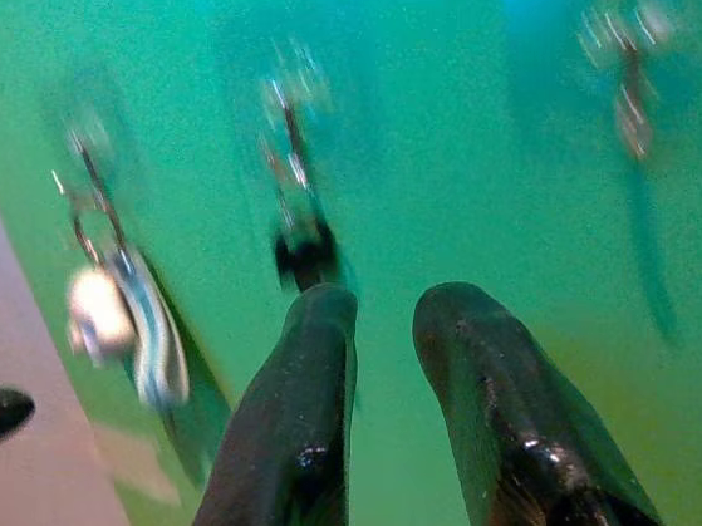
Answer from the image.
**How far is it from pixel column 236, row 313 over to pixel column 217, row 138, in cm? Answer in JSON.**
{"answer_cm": 6.9}

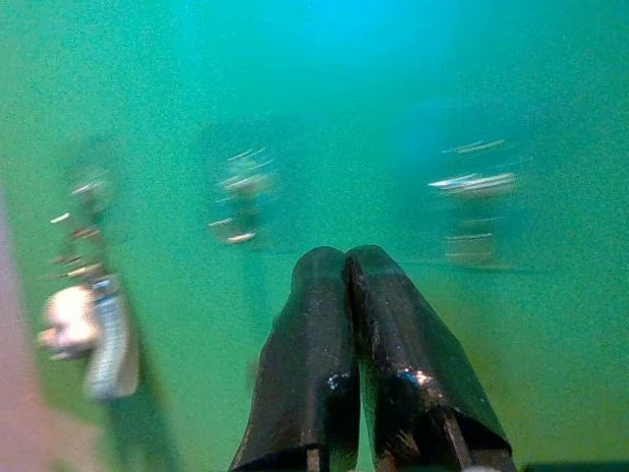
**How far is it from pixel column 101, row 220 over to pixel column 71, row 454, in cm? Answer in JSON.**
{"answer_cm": 19.1}

